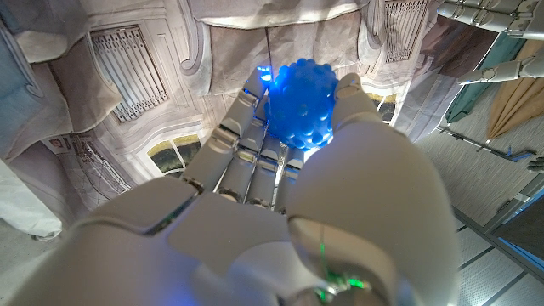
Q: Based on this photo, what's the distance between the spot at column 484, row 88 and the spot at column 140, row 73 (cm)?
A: It's about 220 centimetres.
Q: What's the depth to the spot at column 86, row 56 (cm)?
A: Maybe 41 centimetres.
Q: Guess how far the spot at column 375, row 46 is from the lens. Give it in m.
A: The depth is 0.67 metres.
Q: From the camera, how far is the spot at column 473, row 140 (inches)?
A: About 61 inches.
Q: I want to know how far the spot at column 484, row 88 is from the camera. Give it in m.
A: 1.46 metres or so.
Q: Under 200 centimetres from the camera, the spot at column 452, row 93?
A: Yes
